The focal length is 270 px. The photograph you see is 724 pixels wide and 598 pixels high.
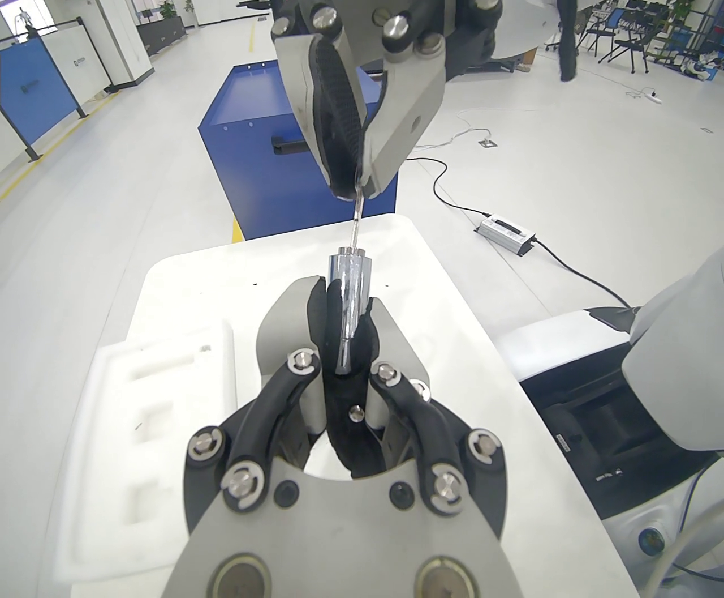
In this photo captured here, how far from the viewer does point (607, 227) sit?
4.898ft

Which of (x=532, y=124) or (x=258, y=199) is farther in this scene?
(x=532, y=124)

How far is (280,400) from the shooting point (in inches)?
2.97

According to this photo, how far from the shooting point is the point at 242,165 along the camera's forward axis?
56.4cm

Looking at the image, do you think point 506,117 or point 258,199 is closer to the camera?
point 258,199

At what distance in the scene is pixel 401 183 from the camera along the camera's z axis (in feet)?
6.21

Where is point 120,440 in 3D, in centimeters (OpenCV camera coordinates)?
(-29.0, 17.5, 32.8)

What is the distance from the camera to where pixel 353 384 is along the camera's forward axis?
0.10m

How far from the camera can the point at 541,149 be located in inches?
83.10

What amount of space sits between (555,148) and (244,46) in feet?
19.78

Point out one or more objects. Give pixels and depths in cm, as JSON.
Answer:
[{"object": "chrome lock", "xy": [348, 295], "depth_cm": 11.0}, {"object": "white table", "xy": [452, 316], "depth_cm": 45.6}]

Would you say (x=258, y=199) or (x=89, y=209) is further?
(x=89, y=209)

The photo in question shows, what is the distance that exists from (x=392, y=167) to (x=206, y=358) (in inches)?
15.59

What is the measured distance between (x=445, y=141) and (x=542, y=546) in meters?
2.67

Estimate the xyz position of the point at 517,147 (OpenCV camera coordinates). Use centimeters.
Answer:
(141.3, -128.9, 215.2)

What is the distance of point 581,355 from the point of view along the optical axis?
64.1 centimetres

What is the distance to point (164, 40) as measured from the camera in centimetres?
509.7

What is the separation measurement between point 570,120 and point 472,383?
347.8 cm
